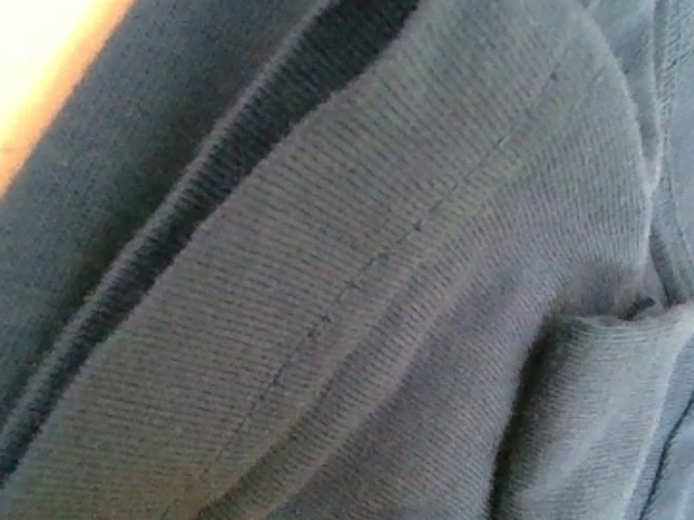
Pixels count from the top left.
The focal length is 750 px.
### Distance of the cloth at (x=450, y=320) from the lens? Round it.
4 in

### Say the depth of the point at (x=111, y=469). Round it.
3 in

### Which one is closer to the lens, the point at (x=377, y=346) or the point at (x=2, y=415), in this image?
The point at (x=2, y=415)

### What depth does the camera see the point at (x=180, y=408) at? Round it.
3 in

